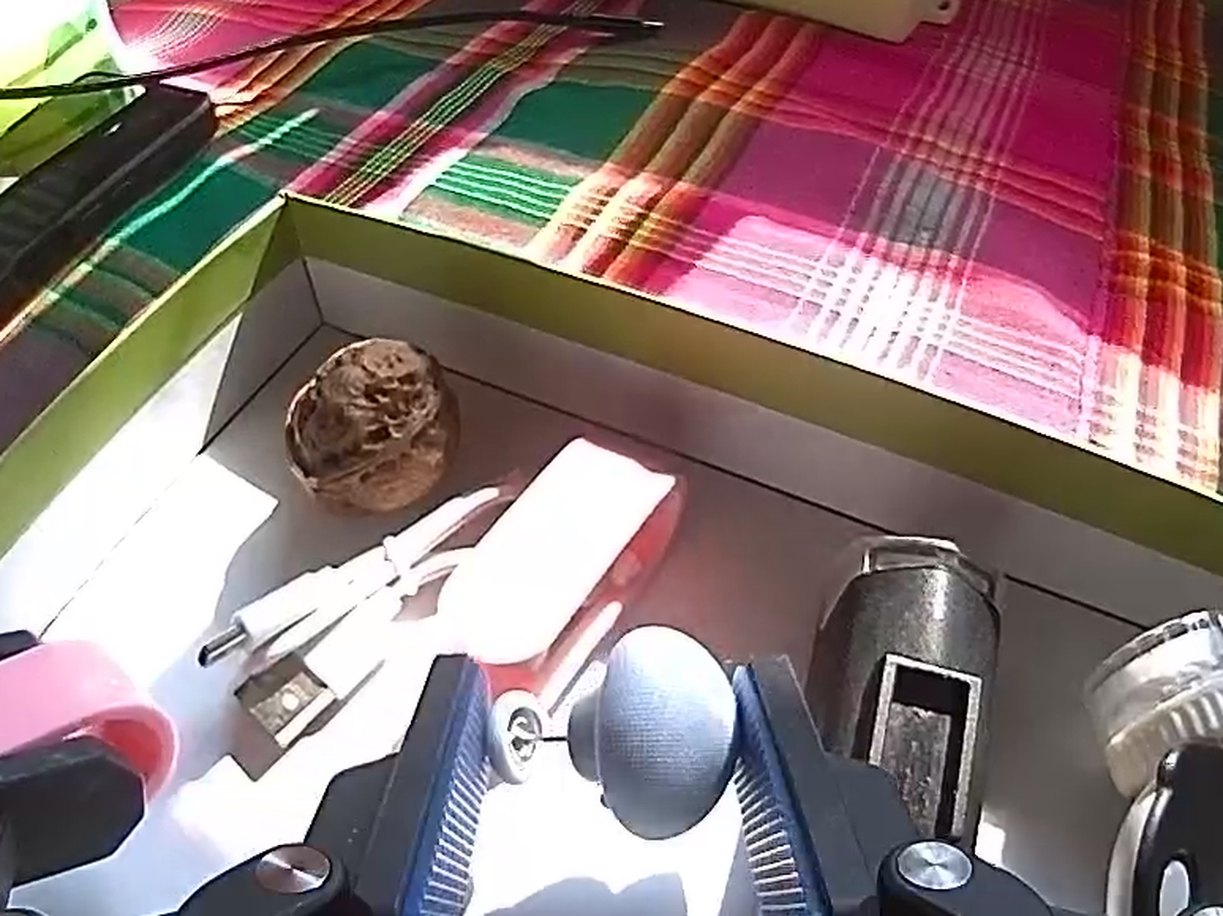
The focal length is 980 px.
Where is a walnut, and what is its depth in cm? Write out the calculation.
Pixel: (373, 428)
Edges: (371, 338), (371, 515)
Size in pixels = 515 - 338 = 177 px
Actual size: about 3.0 cm
Depth = focal length * actual size / size in pixels = 980 * 3.0 / 177 = 16.6 cm
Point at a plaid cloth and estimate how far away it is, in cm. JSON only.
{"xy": [1002, 138], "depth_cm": 25.1}
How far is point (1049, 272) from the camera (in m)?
0.210
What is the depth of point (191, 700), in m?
0.149
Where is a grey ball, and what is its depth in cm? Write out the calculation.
Pixel: (653, 730)
Edges: (594, 666), (721, 794)
Size in pixels = sqrt((721 - 594)^2 + (794 - 666)^2) = 180 px
Actual size: about 2.1 cm
Depth = focal length * actual size / size in pixels = 980 * 2.1 / 180 = 11.4 cm
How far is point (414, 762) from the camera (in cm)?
9.6
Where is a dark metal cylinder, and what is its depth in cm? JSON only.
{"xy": [907, 643], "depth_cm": 12.5}
